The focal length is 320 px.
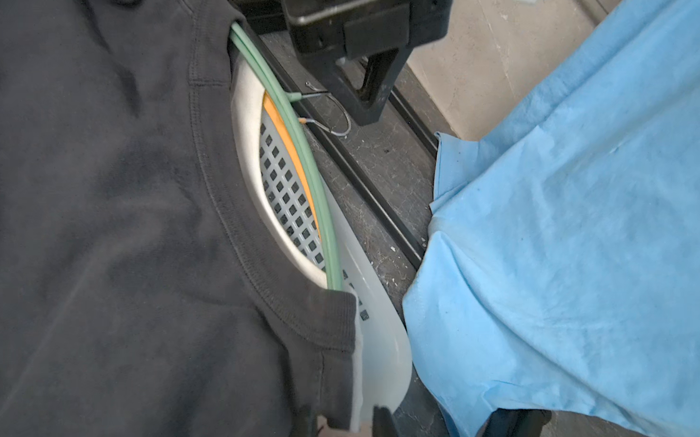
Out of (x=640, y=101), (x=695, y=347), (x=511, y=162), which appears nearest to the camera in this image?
(x=695, y=347)

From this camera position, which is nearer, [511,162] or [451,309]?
[451,309]

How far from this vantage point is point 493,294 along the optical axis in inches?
12.32

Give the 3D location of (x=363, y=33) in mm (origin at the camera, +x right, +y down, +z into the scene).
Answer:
(5, -67, 129)

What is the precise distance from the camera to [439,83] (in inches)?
22.98

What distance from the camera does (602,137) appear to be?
314 mm

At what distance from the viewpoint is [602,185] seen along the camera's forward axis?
296mm

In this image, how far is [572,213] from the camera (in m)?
0.311

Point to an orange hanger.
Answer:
(291, 151)

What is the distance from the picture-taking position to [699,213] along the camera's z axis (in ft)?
0.778

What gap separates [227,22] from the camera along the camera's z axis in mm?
198

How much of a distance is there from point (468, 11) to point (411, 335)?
1.539ft

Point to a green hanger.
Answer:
(315, 175)

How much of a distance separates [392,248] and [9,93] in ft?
1.059

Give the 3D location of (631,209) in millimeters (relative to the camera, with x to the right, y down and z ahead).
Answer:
(240, -6, 272)

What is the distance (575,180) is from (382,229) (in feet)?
0.668

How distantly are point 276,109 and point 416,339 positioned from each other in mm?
249

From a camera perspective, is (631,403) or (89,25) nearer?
(89,25)

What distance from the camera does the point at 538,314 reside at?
0.296 meters
